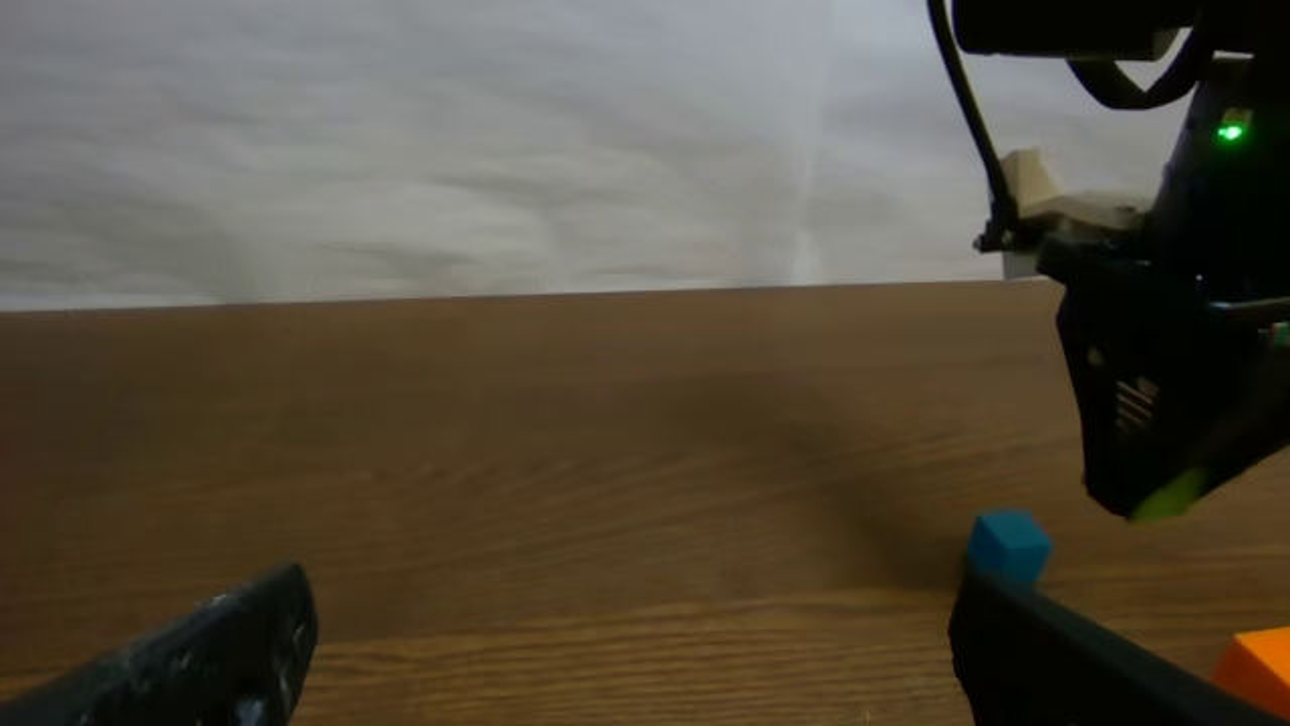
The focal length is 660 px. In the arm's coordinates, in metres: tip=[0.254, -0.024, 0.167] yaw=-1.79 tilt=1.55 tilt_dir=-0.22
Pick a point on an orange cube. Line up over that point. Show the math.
Orange cube: pixel (1252, 674)
Where the gripper would land: below the picture
Error right in the picture ≈ 0.206 m
Error up in the picture ≈ 0.089 m
Picture right, in the arm's axes = (cos(yaw), sin(yaw)) = (cos(-1.79), sin(-1.79)) = (-0.217, -0.976)
Picture up, in the arm's axes = (-sin(yaw), cos(yaw)) = (0.976, -0.217)
Move = error right · picture right + error up · picture up = 0.206 · (-0.217, -0.976) + 0.089 · (0.976, -0.217) = (0.042, -0.220) m
New position = tip + move = (0.254, -0.024) + (0.042, -0.220) = (0.296, -0.244) m
Distance to move = √(0.042² + (-0.220)²) = 0.224 m
Lined up to begin with (within 0.02 m)? 0.224 ≥ 0.02, so no
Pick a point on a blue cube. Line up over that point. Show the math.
Blue cube: pixel (1010, 545)
Where the gripper would land: below the picture
Error right in the picture ≈ 0.179 m
Error up in the picture ≈ 0.182 m
Picture right, in the arm's axes = (cos(yaw), sin(yaw)) = (cos(-1.79), sin(-1.79)) = (-0.217, -0.976)
Picture up, in the arm's axes = (-sin(yaw), cos(yaw)) = (0.976, -0.217)
Move = error right · picture right + error up · picture up = 0.179 · (-0.217, -0.976) + 0.182 · (0.976, -0.217) = (0.139, -0.214) m
New position = tip + move = (0.254, -0.024) + (0.139, -0.214) = (0.393, -0.238) m
Distance to move = √(0.139² + (-0.214)²) = 0.255 m
Lined up to begin with (within 0.02 m)? 0.255 ≥ 0.02, so no
